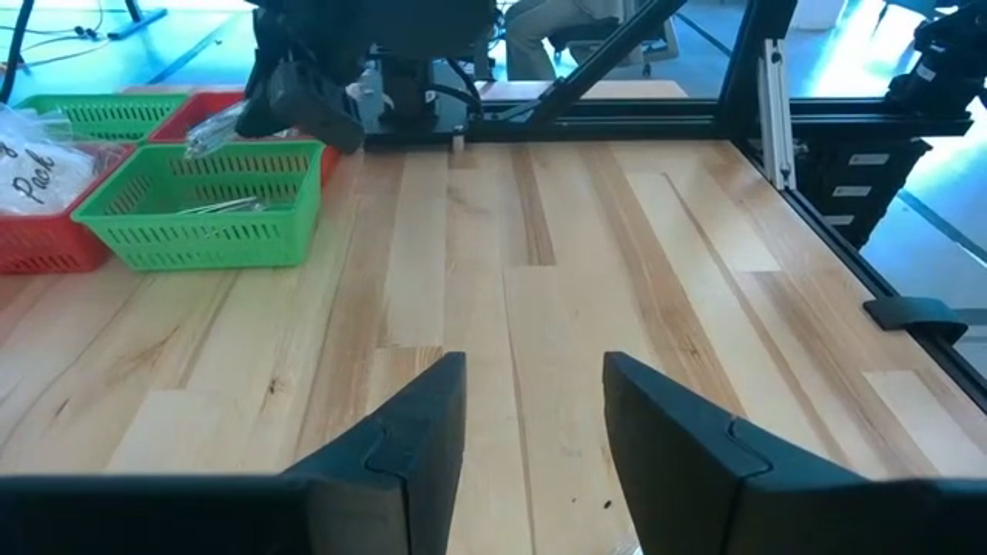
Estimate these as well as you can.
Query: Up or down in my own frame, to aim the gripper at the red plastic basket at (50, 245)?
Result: Shift down.
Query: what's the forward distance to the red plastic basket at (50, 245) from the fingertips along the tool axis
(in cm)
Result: I'd say 24.5cm.
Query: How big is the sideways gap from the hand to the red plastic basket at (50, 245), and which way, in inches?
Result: I'd say 13.1in left.
